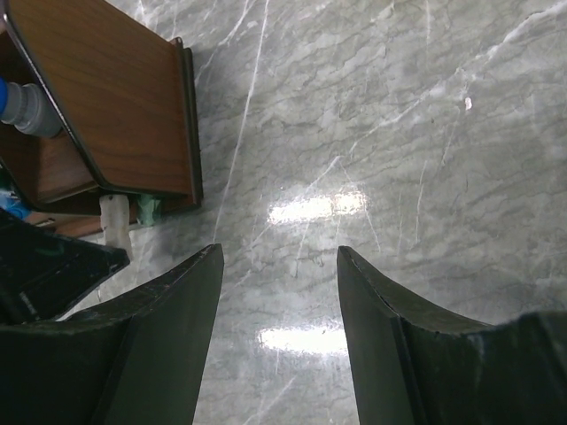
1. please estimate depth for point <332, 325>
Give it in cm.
about 23.1 cm
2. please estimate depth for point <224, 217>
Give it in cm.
about 27.6 cm
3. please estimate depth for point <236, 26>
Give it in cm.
about 28.2 cm
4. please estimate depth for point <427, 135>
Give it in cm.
about 21.2 cm
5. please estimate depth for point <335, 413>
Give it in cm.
about 22.7 cm
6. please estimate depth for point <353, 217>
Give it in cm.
about 23.0 cm
